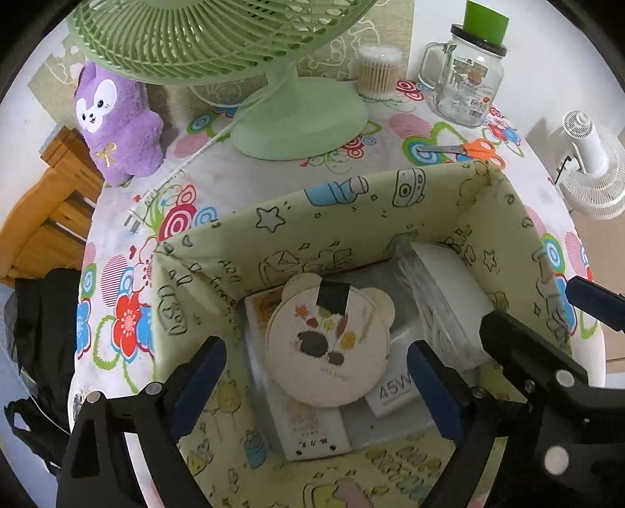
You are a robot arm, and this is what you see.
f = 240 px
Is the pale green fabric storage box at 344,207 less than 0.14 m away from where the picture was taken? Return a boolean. true
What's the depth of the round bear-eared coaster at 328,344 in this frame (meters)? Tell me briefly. The round bear-eared coaster at 328,344 sits about 0.135 m away.
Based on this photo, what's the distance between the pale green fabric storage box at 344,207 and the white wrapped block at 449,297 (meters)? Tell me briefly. Roughly 0.072 m.
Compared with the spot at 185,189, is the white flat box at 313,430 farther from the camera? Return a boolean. false
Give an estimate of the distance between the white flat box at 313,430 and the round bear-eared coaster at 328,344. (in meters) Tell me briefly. Just about 0.061 m.
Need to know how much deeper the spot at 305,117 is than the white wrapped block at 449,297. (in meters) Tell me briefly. That's about 0.121 m.
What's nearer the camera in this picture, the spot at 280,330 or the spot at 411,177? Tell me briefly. The spot at 411,177 is in front.
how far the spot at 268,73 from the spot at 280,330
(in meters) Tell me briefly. I get 0.252 m.
